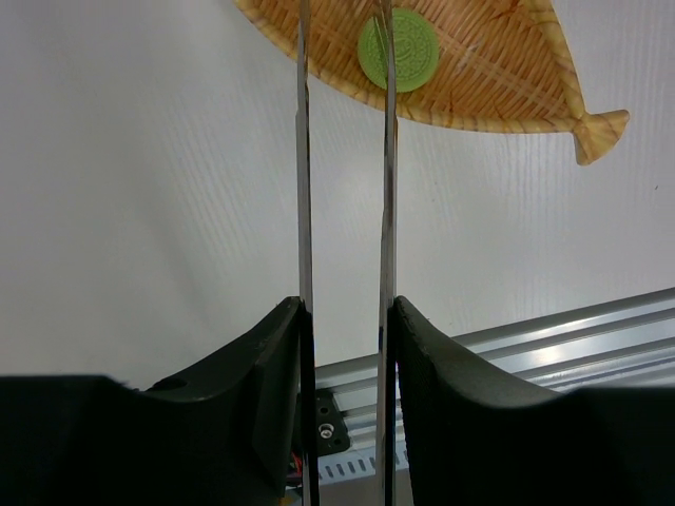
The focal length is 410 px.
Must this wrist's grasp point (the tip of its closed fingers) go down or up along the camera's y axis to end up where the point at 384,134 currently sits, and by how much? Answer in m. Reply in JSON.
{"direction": "up", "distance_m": 0.094}

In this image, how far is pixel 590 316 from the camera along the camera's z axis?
0.324m

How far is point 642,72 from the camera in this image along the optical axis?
0.804 feet

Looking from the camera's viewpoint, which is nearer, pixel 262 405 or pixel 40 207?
pixel 262 405

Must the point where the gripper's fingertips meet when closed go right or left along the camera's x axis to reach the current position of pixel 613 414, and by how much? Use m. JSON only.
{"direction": "right", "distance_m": 0.020}

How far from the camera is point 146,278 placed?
0.304m

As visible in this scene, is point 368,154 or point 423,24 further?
point 368,154

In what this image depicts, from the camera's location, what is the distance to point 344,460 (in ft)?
1.267

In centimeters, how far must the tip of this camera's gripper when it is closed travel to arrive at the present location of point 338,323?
17.7

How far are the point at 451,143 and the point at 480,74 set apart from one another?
45 millimetres

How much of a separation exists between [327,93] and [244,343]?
0.626 ft

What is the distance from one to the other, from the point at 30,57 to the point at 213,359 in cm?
25.3

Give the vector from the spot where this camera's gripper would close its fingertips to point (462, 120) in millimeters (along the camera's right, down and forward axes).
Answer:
(64, -91, 72)

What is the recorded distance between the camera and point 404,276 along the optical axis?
30.5 cm

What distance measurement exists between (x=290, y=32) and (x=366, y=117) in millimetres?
67

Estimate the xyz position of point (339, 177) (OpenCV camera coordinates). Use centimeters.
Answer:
(-0.3, -5.0, 27.2)

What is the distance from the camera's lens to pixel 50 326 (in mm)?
321

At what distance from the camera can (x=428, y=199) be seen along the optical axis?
27.9 centimetres

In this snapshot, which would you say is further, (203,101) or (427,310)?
(427,310)

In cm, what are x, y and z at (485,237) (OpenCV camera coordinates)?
(10.1, -1.1, 29.2)

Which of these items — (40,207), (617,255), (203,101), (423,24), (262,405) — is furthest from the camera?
(617,255)

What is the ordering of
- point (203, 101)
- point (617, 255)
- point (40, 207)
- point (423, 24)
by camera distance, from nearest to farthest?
point (423, 24)
point (203, 101)
point (40, 207)
point (617, 255)

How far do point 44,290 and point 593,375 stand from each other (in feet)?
1.465

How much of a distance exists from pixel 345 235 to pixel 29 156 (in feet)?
0.695

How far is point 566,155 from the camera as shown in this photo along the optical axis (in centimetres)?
26.7

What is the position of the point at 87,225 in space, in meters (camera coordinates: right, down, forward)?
(-0.178, -0.020, 0.284)

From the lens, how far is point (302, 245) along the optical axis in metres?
0.293
